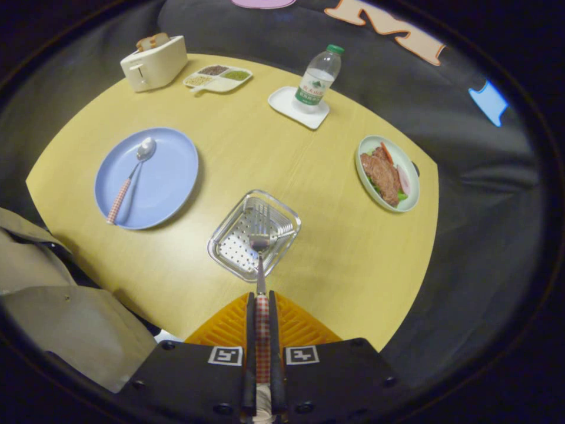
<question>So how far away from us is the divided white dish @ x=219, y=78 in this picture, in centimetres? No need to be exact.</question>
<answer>37 cm</answer>
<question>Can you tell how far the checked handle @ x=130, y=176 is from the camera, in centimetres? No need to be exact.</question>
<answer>27 cm</answer>
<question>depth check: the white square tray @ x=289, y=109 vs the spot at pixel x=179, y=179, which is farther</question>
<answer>The white square tray @ x=289, y=109</answer>
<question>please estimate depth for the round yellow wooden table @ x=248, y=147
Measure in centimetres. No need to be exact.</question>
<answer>35 cm</answer>
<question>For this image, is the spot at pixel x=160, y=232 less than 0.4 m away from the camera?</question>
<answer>Yes</answer>
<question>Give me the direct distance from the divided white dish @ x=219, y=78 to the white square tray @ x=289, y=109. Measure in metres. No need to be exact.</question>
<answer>0.22 m</answer>
